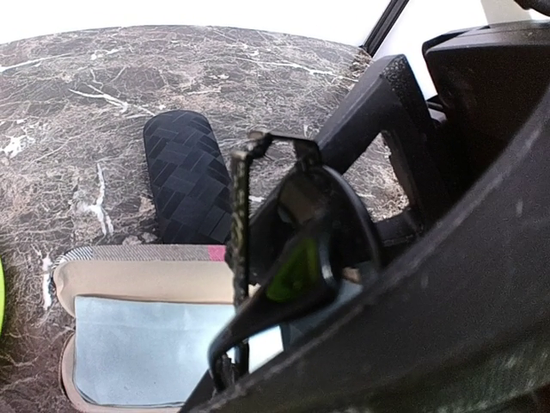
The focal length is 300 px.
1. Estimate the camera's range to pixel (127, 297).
Pixel (127, 297) sits about 6.1 inches away.
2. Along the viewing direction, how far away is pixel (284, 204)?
Roughly 2.9 inches from the viewpoint.
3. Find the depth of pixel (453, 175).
It's about 3.0 inches away.
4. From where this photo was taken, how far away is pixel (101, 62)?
Maybe 11.8 inches.
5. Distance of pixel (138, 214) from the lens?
8.5 inches.
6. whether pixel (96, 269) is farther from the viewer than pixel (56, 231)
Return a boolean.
False
